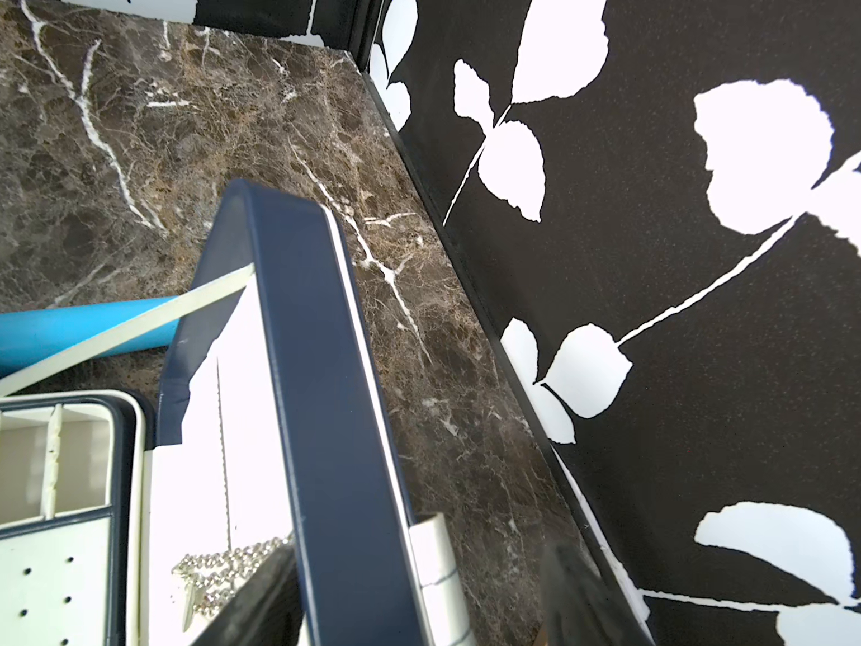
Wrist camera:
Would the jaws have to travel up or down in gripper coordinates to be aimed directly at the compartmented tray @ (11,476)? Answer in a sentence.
In the end effector's frame, the vertical direction toward the compartmented tray @ (11,476) is down.
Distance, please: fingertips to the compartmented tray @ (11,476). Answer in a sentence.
The separation between the fingertips and the compartmented tray @ (11,476) measures 20.6 cm.
